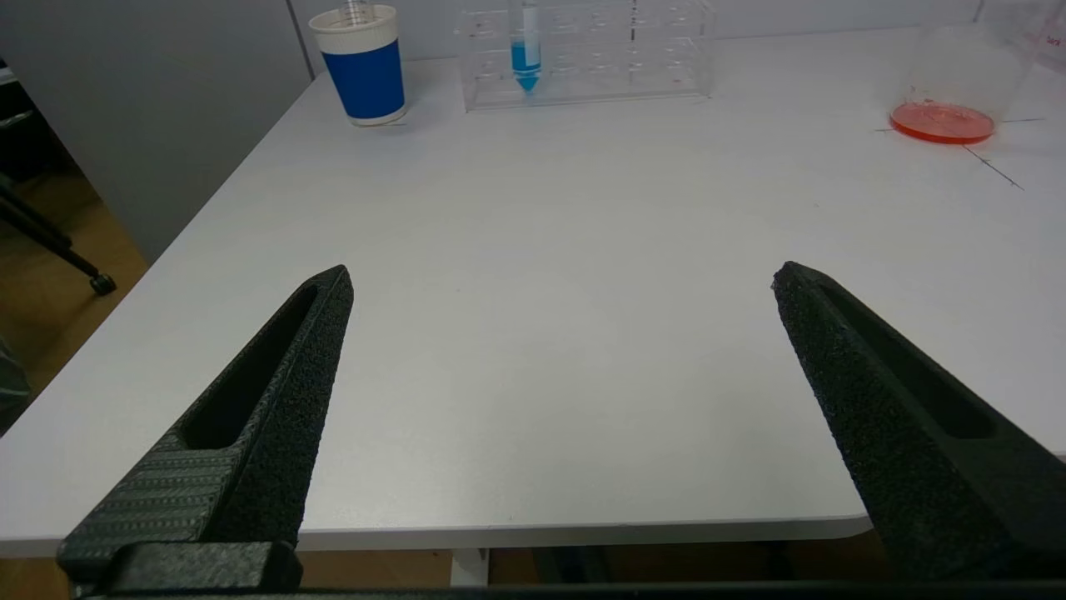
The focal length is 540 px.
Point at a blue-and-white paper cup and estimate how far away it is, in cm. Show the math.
Position in the image: (361, 47)
Opposite edges: (329, 70), (400, 62)
Apparent span = sqrt((400 - 329)^2 + (70 - 62)^2) = 71 px
Real span ≈ 6.4 cm
Distance = focal length * real span / apparent span = 540 * 6.4 / 71 = 48.7 cm
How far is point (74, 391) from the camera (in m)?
0.289
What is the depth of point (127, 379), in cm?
29.2
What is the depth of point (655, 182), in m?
0.400
